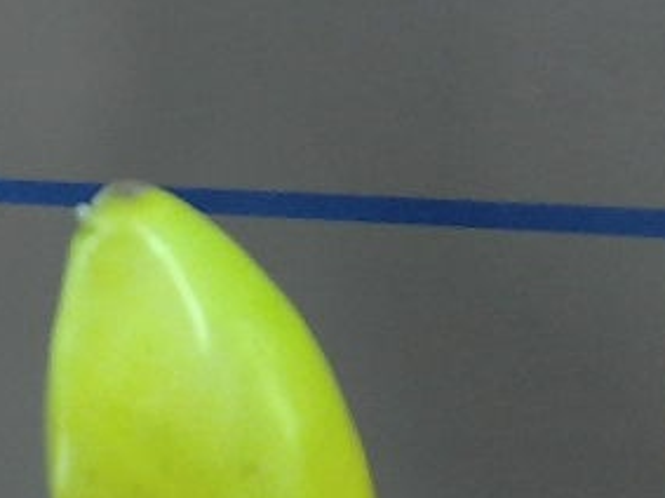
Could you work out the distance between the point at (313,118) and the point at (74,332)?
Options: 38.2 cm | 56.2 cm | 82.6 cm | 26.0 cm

26.0 cm

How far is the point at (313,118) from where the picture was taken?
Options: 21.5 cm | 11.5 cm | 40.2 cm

40.2 cm

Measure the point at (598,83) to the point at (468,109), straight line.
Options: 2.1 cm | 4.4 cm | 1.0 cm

4.4 cm

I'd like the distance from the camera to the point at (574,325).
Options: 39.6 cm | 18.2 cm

39.6 cm

